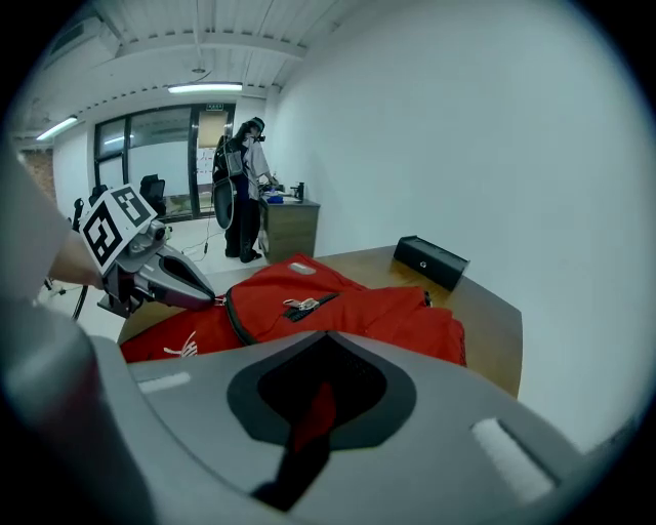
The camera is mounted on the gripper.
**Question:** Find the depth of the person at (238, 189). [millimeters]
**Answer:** 1379

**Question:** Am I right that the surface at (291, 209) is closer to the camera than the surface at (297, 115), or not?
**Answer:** Yes

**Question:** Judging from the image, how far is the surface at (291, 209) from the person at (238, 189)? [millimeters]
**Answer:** 688

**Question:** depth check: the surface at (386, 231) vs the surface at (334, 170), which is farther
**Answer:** surface at (334, 170)

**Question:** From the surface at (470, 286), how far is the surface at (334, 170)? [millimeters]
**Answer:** 1130

